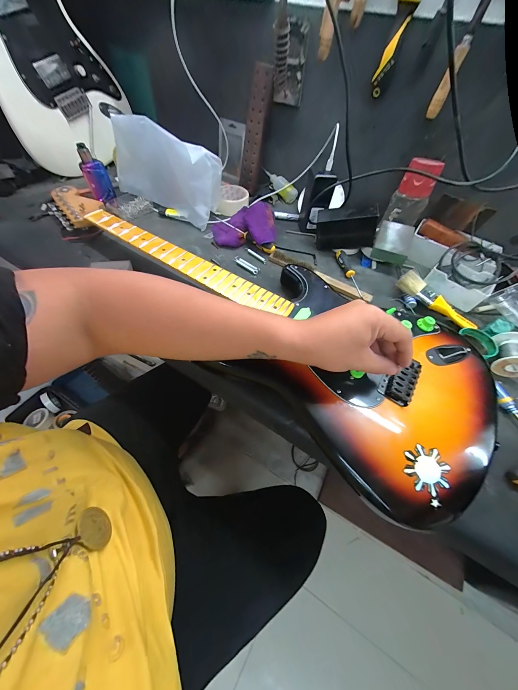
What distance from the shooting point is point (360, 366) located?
27.1 cm

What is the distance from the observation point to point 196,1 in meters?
0.46

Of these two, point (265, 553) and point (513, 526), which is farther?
point (265, 553)

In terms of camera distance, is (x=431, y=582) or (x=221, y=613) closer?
(x=221, y=613)

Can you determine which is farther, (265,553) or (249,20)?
(249,20)

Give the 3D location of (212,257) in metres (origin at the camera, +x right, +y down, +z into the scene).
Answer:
(-0.103, -0.197, 0.527)

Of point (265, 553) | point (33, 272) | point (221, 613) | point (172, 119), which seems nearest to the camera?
point (33, 272)

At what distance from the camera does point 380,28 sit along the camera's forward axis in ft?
1.35

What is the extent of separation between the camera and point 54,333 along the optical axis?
22.7cm

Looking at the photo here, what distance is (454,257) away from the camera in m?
0.48

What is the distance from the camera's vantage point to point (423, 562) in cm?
82.7

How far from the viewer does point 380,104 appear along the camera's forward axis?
0.47 m

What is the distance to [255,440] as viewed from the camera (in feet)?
3.25

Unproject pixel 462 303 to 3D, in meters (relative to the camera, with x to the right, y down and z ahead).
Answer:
(0.405, -0.082, 0.469)

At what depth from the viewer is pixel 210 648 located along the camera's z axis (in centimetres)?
34.8

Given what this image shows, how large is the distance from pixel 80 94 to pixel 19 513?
2.898 ft

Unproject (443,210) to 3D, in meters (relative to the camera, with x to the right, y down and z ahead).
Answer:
(0.421, -0.306, 0.536)

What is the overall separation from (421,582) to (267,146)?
1.47 meters

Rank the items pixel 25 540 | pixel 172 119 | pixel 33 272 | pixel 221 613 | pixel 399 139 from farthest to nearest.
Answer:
pixel 172 119 → pixel 399 139 → pixel 221 613 → pixel 33 272 → pixel 25 540

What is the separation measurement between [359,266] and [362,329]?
0.35 metres

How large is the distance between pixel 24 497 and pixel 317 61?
780 mm

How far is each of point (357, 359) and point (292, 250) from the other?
14.81 inches

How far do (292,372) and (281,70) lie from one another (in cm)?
64.5
